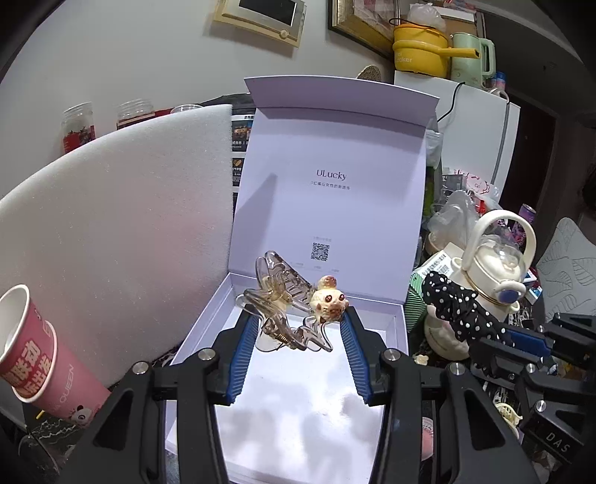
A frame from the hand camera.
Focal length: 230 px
### I need to know which is nearer the camera, the point at [250, 210] or the point at [325, 387].
point at [325, 387]

### Is it the point at [332, 440] or the point at [381, 120] that's closer to the camera?
point at [332, 440]

### How far away does the point at [353, 179] sit from the point where this was shot? (in millimetres)
246

